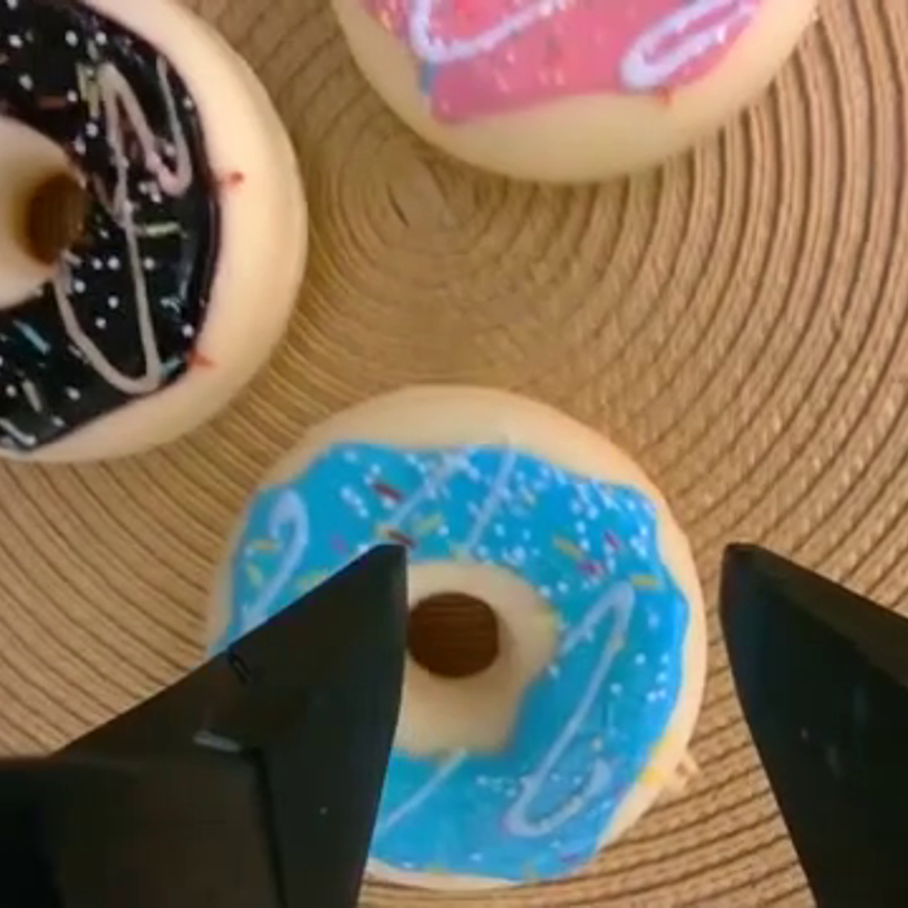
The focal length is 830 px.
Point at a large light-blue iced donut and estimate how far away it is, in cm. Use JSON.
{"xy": [450, 470], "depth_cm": 11.9}
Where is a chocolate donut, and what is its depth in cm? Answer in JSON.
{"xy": [18, 200], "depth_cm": 13.2}
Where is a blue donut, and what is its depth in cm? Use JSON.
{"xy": [500, 815], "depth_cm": 12.1}
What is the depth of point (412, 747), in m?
0.123
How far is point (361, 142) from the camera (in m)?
0.146
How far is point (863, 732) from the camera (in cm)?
7.9
